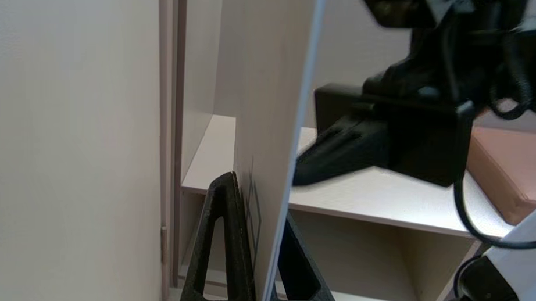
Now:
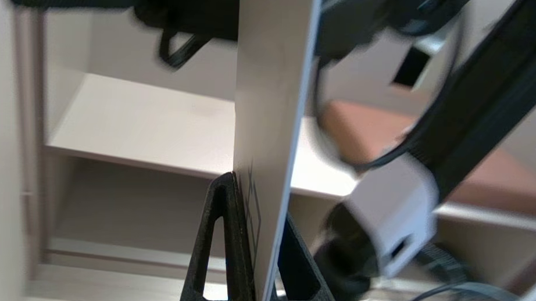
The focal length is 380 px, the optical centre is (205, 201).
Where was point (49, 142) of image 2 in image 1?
[182, 182]
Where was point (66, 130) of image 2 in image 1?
[193, 170]
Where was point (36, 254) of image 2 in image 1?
[167, 279]
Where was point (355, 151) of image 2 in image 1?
[499, 184]
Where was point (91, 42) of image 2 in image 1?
[217, 87]
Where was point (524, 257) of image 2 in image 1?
out of view
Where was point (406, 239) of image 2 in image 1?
out of view
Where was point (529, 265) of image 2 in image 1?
out of view
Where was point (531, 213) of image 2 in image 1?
out of view
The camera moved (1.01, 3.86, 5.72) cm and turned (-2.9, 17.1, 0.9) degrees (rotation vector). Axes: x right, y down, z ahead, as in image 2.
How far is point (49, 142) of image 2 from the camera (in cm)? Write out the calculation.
In image 1: (182, 182)
Lens distortion: small
With the camera's turn undone = (182, 182) rotated by (2.9, -17.1, -0.9) degrees = (62, 162)
Parallax in y = 162 - 142 = 20 px
Pixels from centre = 162 - 201 = -39 px
Depth = (focal length * move down - pixels from centre * move ahead) / parallax = (380 * 3.86 - (-39) * 5.72) / 20 = (1466.8 - (-223.08)) / 20 = 1689.88 / 20 = 84.5 cm
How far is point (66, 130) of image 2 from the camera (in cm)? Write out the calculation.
In image 1: (193, 170)
Lens distortion: small
With the camera's turn undone = (193, 170) rotated by (2.9, -17.1, -0.9) degrees = (74, 149)
Parallax in y = 149 - 130 = 19 px
Pixels from centre = 149 - 201 = -52 px
Depth = (focal length * move down - pixels from centre * move ahead) / parallax = (380 * 3.86 - (-52) * 5.72) / 19 = (1466.8 - (-297.44)) / 19 = 1764.24 / 19 = 92.9 cm
